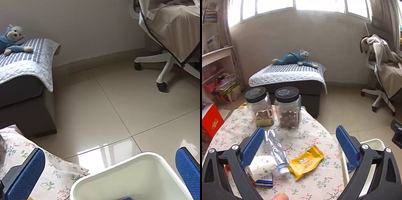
Relative to the camera, the bin at 146,195 sits at a depth of 42 centimeters.
From the camera, the surface at 63,78 is more distant than the surface at 106,144 by 53 centimeters.
The surface at 65,156 lies at roughly 68 centimeters from the camera.
The 3D distance between the bin at 146,195 and the surface at 106,144 comes to 32 centimeters.
The surface at 135,43 sits 131 centimeters from the camera.
The surface at 93,30 is at a depth of 115 centimeters.
The surface at 111,87 is at a depth of 106 centimeters.
